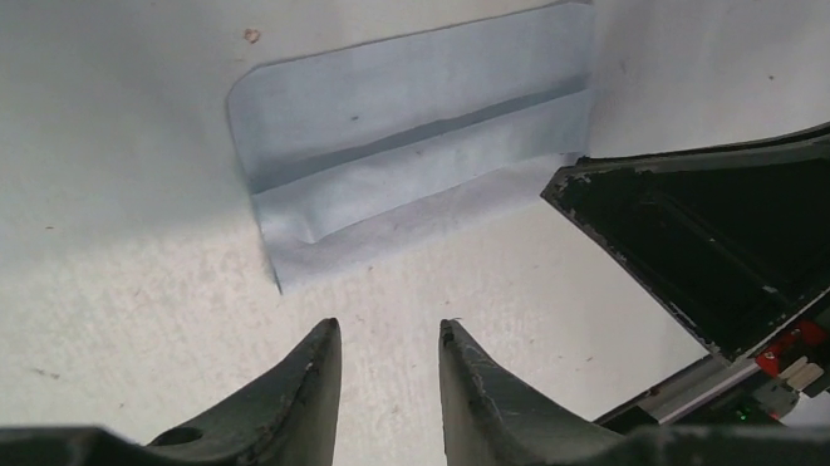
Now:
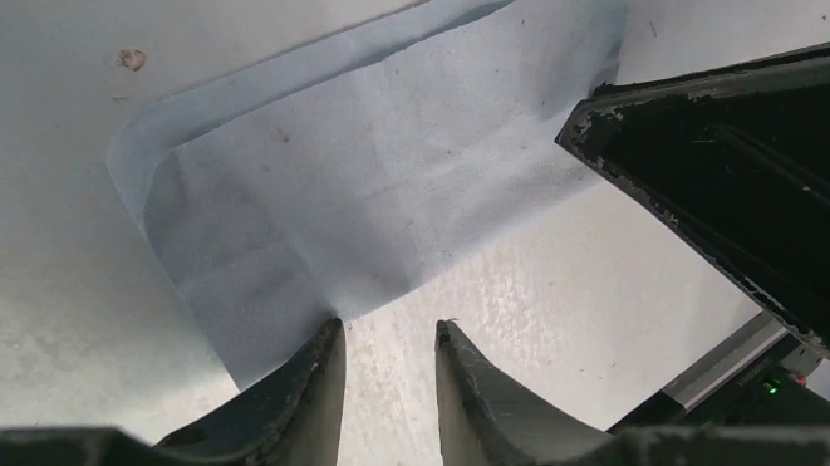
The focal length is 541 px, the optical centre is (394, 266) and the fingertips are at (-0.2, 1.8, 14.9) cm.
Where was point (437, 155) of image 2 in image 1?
[456, 156]
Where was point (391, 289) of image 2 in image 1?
[406, 239]
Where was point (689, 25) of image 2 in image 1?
[654, 69]
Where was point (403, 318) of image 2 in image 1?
[412, 269]
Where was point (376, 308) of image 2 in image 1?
[391, 253]
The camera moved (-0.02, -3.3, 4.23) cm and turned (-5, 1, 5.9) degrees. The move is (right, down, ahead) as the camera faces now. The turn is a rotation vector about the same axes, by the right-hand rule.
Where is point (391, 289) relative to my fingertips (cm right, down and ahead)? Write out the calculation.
Same point in image 1: (406, 239)
Lens distortion: small
Without the rotation = (406, 239) rotated by (5, -1, -5.9) degrees = (391, 191)
Disparity in y = 191 - 289 = -98 px
Pixels from centre = 191 - 266 = -75 px
Depth = (focal length * move down - pixels from centre * move ahead) / disparity = (541 * (-3.3) - (-75) * 4.23) / (-98) = (-1785.3 - (-317.25)) / (-98) = -1468.05 / (-98) = 15.0 cm
Right of the camera = (x - centre x) * depth / focal length = (391 - 394) * 15.0 / 541 = -0.1 cm
Down from the camera = (y - centre y) * depth / focal length = (289 - 266) * 15.0 / 541 = 0.6 cm
From the fingertips = (right, down, depth) - fingertips = (-0.1, 0.6, 15.0) - (-0.2, 1.8, 14.9) = (0.1, -1.2, 0.1) cm
Between the fingers? maybe
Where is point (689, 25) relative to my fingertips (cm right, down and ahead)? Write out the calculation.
Same point in image 1: (654, 69)
Lens distortion: small
Without the rotation = (654, 69) rotated by (5, -1, -5.9) degrees = (628, -11)
Disparity in x = 628 - 689 = -61 px
Pixels from centre = 628 - 394 = 234 px
Depth = (focal length * move right - pixels from centre * move ahead) / disparity = (541 * (-0.02) - 234 * 4.23) / (-61) = (-10.82 - 989.82) / (-61) = -1000.64 / (-61) = 16.4 cm
Right of the camera: about 9.1 cm
Down from the camera: about -7.4 cm
From the fingertips = (right, down, depth) - fingertips = (9.1, -7.4, 16.4) - (-0.2, 1.8, 14.9) = (9.3, -9.2, 1.5) cm
Between the fingers? no
